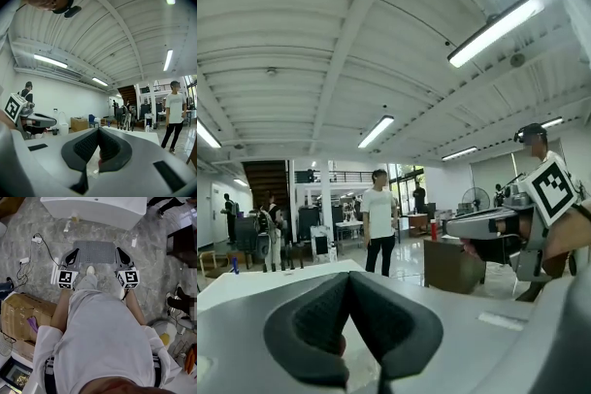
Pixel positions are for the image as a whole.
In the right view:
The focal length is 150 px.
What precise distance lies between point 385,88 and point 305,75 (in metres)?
1.149

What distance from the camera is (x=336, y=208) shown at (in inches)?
152.83

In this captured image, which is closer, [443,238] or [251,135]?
[443,238]

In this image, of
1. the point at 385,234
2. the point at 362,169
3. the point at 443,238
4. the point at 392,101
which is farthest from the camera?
the point at 362,169

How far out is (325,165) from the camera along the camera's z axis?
359.2 cm

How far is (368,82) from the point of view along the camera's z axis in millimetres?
1728

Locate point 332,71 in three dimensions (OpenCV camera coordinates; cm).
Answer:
(-60.2, -146.9, 128.2)

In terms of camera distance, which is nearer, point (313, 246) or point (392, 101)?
point (392, 101)

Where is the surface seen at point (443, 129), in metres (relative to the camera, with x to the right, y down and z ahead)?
(1.282, -1.632, 3.541)

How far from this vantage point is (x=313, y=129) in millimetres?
2339

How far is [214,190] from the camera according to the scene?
2.356m

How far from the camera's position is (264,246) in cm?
186.0

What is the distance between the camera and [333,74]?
131.2 cm

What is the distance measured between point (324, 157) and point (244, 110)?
2.322 m

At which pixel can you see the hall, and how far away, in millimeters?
(380, 220), 1834 millimeters

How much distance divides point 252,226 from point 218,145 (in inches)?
74.13

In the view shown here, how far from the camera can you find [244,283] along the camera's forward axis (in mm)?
729

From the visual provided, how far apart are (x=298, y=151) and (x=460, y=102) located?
3661mm
